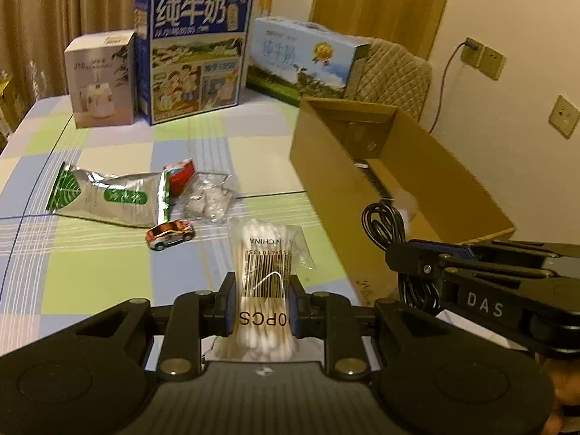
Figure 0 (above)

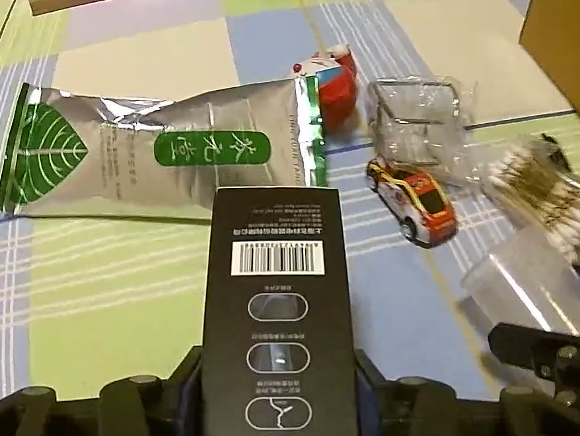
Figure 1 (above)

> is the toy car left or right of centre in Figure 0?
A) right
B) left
B
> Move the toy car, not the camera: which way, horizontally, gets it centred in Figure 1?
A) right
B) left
B
